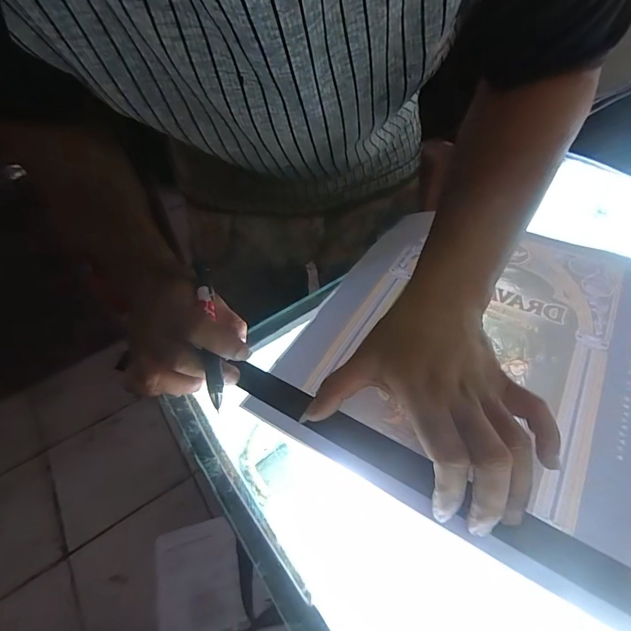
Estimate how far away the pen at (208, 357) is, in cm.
29.2
